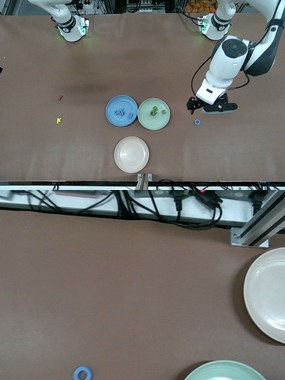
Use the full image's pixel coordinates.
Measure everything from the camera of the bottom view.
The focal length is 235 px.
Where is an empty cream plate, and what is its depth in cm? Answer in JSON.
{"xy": [282, 296], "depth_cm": 47.9}
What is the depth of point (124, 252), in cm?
48.5
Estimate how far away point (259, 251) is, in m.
0.496
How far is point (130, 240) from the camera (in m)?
0.490
